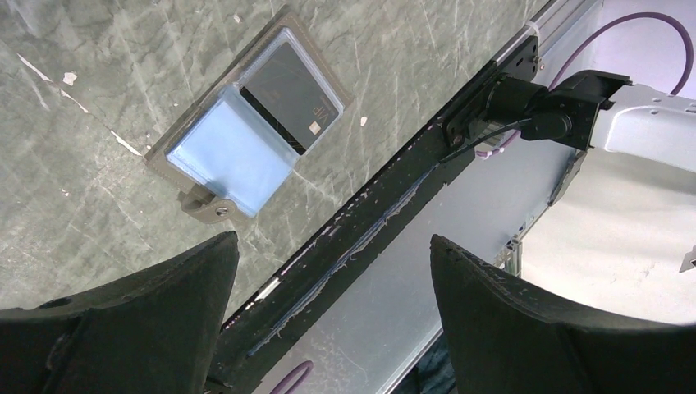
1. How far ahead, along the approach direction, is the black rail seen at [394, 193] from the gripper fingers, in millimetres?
The black rail seen at [394, 193]: 218 mm.
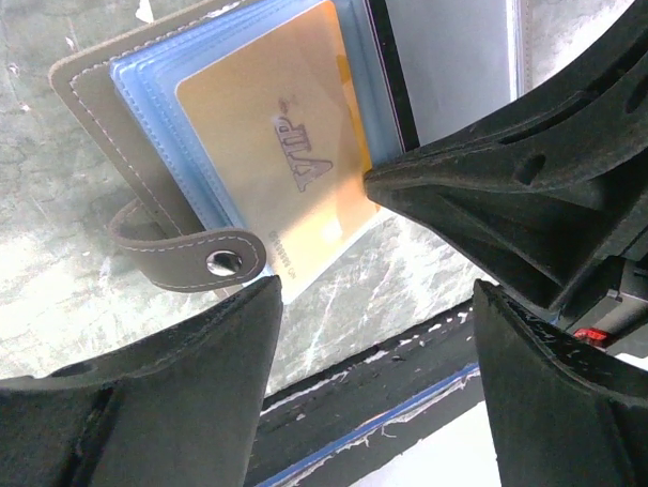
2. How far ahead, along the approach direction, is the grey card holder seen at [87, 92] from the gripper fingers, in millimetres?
The grey card holder seen at [87, 92]: 19 mm.
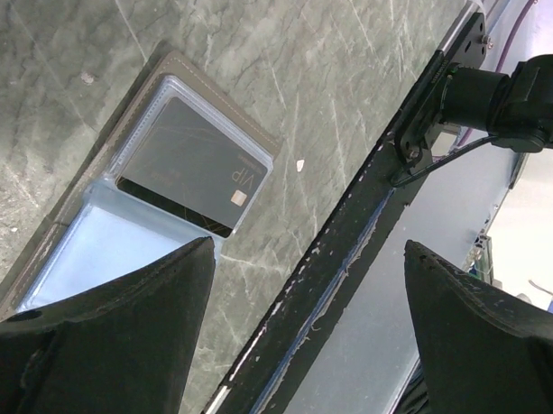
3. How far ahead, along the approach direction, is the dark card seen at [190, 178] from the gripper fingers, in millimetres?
The dark card seen at [190, 178]: 66 mm.
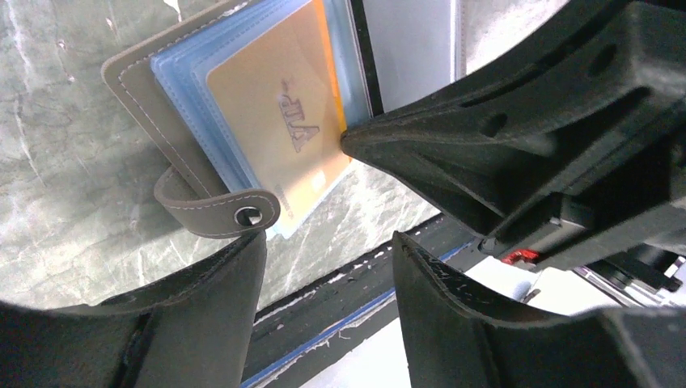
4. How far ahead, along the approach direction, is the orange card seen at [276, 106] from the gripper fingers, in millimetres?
The orange card seen at [276, 106]: 27 mm.
